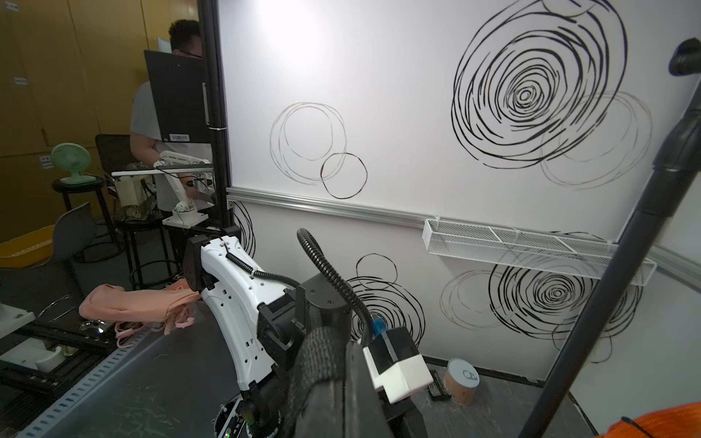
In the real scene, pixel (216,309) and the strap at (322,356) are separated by 46.3 centimetres, point to point.
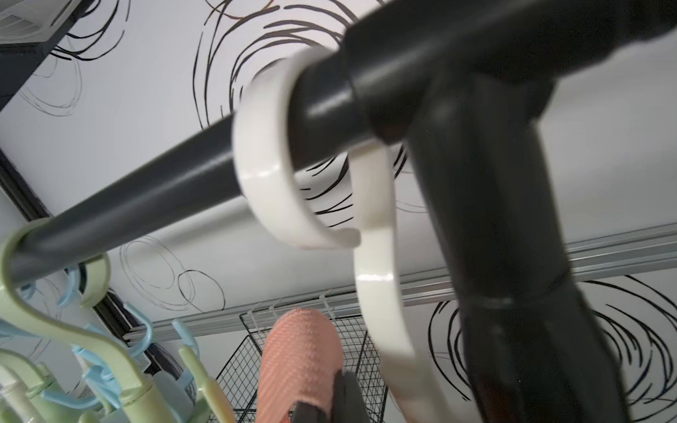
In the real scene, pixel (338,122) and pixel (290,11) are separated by 37.2 centimetres, point to point.
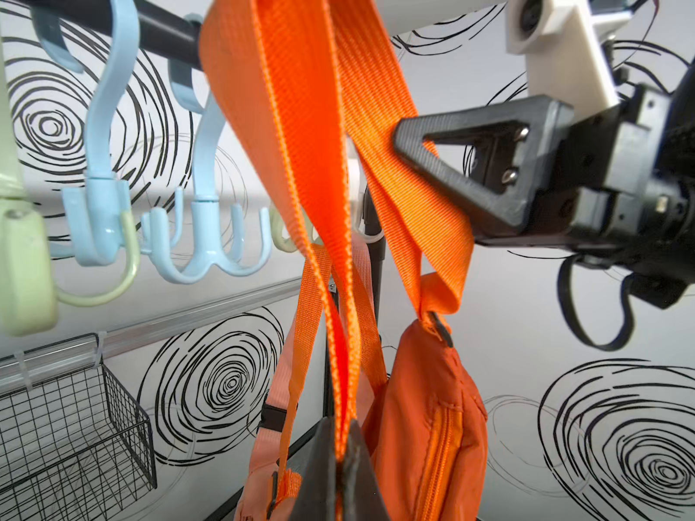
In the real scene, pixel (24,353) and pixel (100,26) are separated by 38.1 centimetres, point to point.
